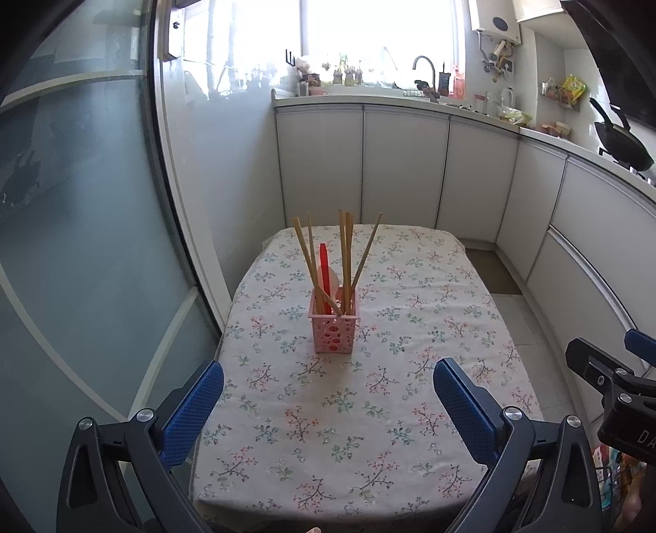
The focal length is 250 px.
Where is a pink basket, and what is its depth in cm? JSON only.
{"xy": [333, 332], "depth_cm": 41.4}
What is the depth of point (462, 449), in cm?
29.4
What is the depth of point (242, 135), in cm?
71.2
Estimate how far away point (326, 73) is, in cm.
121.7
